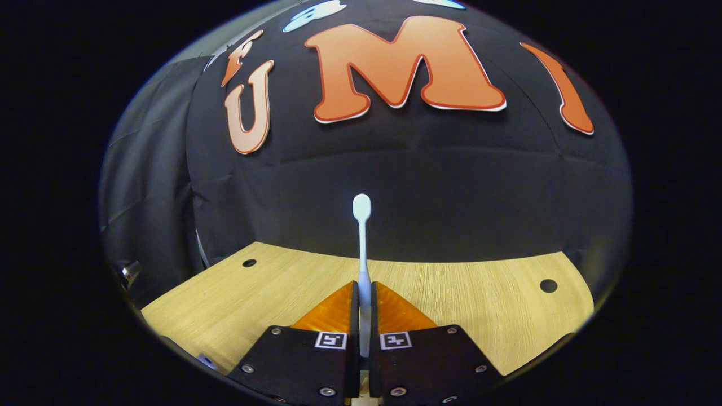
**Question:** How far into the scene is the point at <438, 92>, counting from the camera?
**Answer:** The point at <438, 92> lies at roughly 23.2cm from the camera.

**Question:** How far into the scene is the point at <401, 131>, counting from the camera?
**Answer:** The point at <401, 131> lies at roughly 29.8cm from the camera.

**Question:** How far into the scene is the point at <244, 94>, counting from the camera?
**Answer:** The point at <244, 94> lies at roughly 37.7cm from the camera.

